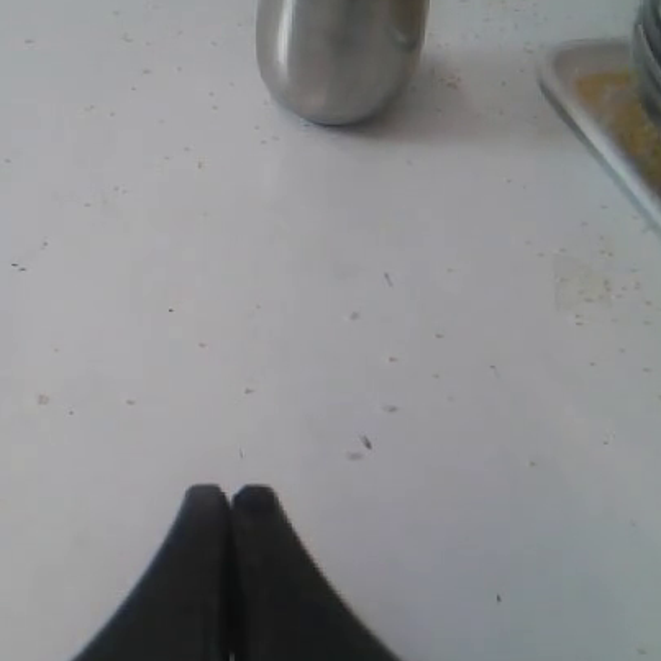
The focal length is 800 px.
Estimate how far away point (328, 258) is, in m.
0.327
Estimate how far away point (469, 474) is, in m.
0.264
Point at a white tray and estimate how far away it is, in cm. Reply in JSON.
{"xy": [615, 110], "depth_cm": 38.3}
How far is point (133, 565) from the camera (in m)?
0.241
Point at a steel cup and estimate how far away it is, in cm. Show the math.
Pixel: (340, 40)
Endpoints: (256, 49), (420, 49)
Apparent span = 420 − 256 = 164 px
Actual span ≈ 7.4 cm
Depth = focal length × actual span ÷ apparent span = 800 × 7.4 ÷ 164 = 36.1 cm
